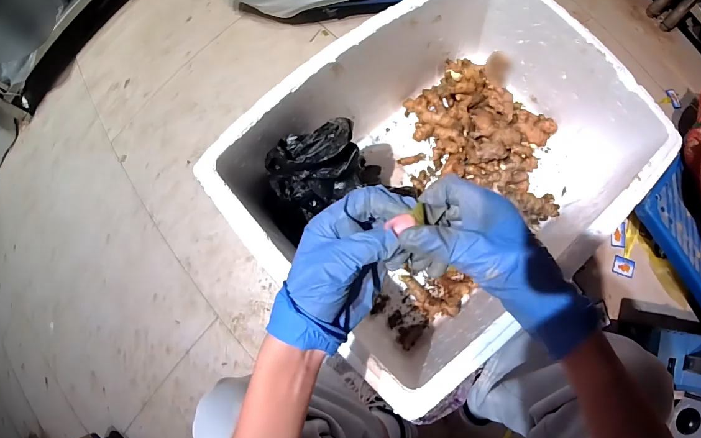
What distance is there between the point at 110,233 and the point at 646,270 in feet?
4.20

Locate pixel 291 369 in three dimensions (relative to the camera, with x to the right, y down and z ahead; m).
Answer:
(-0.044, 0.099, 0.244)

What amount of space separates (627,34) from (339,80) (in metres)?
0.83

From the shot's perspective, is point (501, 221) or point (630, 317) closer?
point (501, 221)

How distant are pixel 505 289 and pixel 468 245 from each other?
1.39 inches

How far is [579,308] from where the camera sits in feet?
0.66

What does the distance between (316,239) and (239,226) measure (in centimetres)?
25.4

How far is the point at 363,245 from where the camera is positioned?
0.23 meters

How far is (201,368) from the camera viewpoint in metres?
0.75

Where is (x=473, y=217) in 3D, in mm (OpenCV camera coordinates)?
(77, -2, 233)

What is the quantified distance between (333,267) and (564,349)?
15.9 cm

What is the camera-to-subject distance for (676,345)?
15.06 inches

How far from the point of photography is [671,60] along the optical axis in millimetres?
750

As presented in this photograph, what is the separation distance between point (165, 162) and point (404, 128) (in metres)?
0.57

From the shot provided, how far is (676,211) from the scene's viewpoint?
0.53m

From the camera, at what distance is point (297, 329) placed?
0.23 meters

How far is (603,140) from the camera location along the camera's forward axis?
1.923ft

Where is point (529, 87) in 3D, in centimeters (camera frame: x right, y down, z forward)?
(34.2, -28.2, 68.3)

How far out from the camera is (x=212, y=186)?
0.49 meters

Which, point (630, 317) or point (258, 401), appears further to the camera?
point (630, 317)
